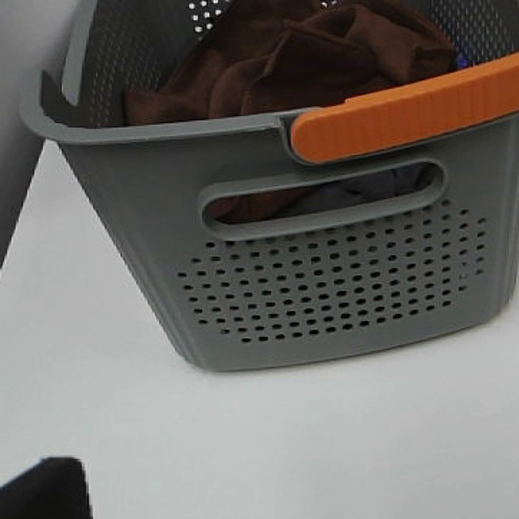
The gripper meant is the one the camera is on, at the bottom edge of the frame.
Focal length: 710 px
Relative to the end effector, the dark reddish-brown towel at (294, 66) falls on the left.
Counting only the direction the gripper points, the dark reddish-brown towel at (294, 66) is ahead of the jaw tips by 40.5cm.
